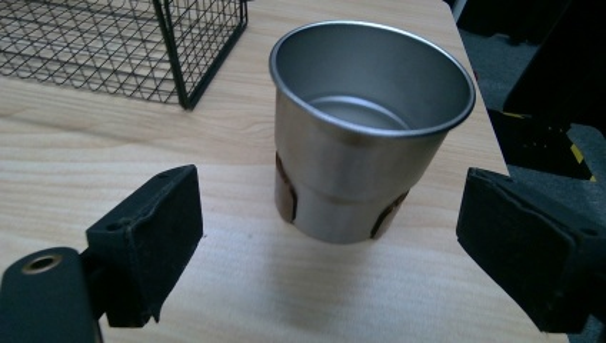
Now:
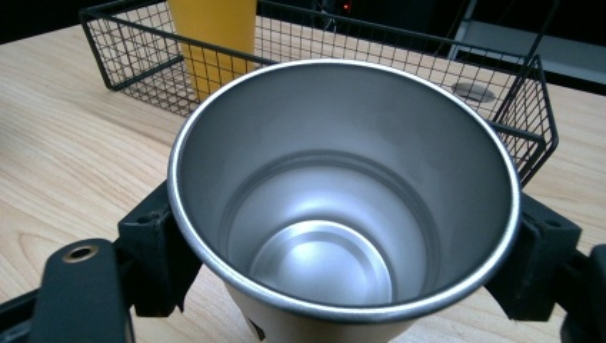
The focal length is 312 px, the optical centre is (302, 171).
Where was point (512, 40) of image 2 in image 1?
out of view
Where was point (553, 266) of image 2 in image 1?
on the gripper
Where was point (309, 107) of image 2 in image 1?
out of view
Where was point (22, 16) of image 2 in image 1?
out of view
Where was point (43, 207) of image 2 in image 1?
out of view
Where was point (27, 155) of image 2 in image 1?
out of view
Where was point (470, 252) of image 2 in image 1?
on the gripper
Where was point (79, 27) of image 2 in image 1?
out of view
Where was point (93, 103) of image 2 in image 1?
out of view
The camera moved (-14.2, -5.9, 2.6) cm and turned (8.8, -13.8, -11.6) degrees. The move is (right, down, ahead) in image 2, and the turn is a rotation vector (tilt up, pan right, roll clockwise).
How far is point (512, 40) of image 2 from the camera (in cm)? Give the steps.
In image 1: out of view, so can't triangulate
Depth ≈ 143.9 cm
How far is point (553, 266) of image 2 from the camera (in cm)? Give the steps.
In image 1: it moves with the camera, so can't triangulate
Depth ≈ 6.5 cm
